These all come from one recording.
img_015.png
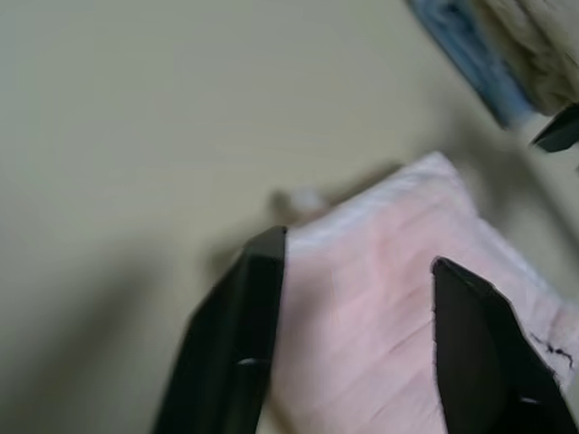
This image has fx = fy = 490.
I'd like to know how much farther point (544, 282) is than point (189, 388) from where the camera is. Point (544, 282) is 10.4 inches farther back.
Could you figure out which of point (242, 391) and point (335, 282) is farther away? It's point (335, 282).
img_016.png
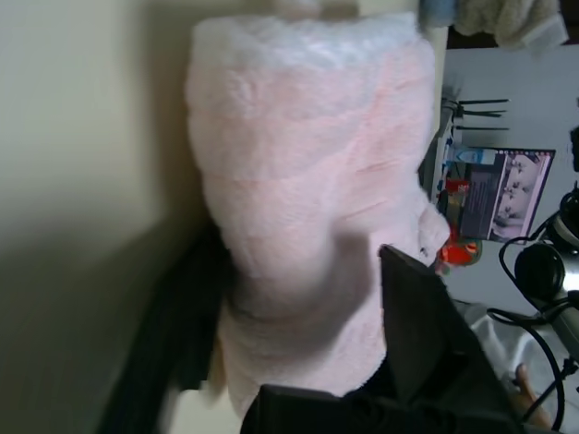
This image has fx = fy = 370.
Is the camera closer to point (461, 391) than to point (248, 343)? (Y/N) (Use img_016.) Y
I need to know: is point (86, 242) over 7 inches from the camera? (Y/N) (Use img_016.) N
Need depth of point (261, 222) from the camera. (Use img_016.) 3.7 inches from the camera.
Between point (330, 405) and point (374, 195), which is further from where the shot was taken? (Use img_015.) That's point (374, 195).
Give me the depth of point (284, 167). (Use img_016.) About 3.8 inches.
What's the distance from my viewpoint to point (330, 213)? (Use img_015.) Depth: 9.4 inches.
